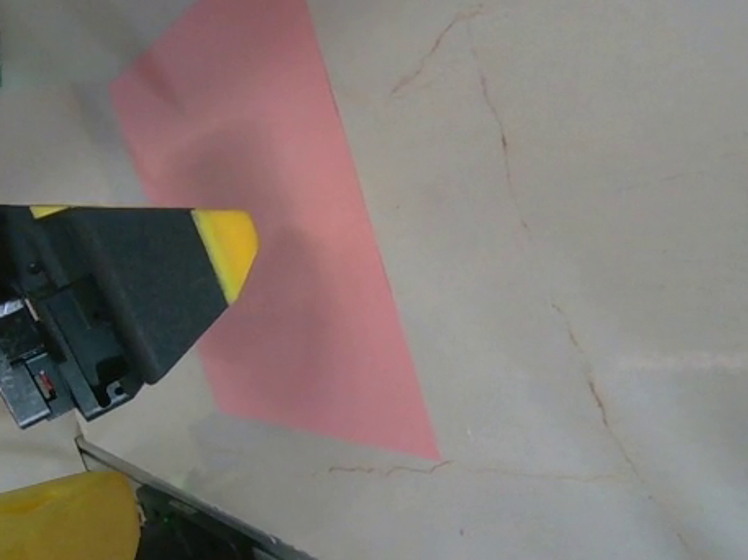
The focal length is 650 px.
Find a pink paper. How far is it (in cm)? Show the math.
Position in the image: (225, 110)
Edges: (195, 5), (321, 432)
Apparent span = sqrt((321 - 195)**2 + (432 - 5)**2) = 445 px
True span ~ 19.3 cm
Distance = focal length * true span / apparent span = 650 * 19.3 / 445 = 28.2 cm
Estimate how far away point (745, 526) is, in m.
0.16
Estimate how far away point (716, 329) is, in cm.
14.8
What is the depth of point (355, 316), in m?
0.25
